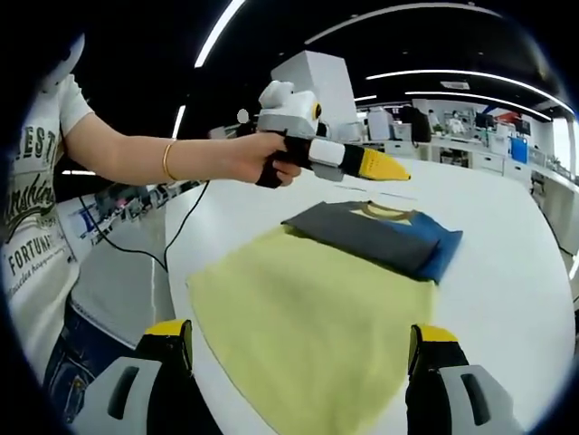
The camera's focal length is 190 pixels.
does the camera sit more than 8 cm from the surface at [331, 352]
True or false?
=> True.
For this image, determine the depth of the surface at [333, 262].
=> Along the camera's viewing axis, the surface at [333, 262] is 28.1 cm out.
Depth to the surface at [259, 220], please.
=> In camera coordinates, the surface at [259, 220] has a depth of 49.5 cm.
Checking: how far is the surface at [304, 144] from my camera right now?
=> From the lens, the surface at [304, 144] is about 19.1 cm away.
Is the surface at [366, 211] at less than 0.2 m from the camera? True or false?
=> False.
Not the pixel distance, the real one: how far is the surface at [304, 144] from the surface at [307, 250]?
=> Going straight from the surface at [304, 144] to the surface at [307, 250] covers 18.1 cm.
